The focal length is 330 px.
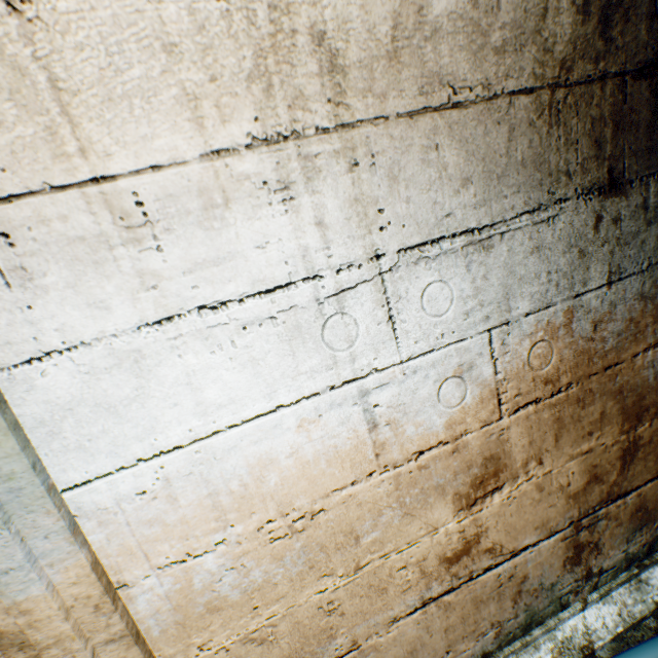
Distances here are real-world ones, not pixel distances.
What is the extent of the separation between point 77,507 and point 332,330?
80 centimetres

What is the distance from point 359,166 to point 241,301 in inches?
18.7

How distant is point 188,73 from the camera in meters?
0.70

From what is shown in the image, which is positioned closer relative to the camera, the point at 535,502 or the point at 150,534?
the point at 150,534

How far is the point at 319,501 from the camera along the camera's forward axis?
3.40 ft

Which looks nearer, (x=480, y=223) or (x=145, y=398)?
(x=145, y=398)

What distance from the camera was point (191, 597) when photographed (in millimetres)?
978

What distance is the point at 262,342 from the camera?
2.94 feet

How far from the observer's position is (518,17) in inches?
34.5

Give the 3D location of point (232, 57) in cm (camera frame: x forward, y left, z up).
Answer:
(71, 21, 59)

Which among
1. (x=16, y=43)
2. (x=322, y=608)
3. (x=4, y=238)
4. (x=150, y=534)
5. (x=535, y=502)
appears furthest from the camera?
(x=535, y=502)

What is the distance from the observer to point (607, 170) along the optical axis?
1108 mm

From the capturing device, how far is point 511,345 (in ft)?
3.72

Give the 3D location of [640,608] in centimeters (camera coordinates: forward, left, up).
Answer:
(152, -144, -129)

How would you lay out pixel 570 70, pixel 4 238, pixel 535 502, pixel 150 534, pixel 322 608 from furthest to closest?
pixel 535 502 > pixel 322 608 > pixel 570 70 > pixel 150 534 > pixel 4 238

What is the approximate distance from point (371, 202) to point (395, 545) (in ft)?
3.75

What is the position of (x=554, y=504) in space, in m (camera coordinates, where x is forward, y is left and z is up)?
(1.34, -0.92, -0.72)

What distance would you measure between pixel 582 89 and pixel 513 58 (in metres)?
0.29

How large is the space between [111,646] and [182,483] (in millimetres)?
477

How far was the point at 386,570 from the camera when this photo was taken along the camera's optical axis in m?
1.16

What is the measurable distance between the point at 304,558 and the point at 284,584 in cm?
10

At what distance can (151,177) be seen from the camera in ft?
2.44

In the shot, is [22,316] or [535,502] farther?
[535,502]
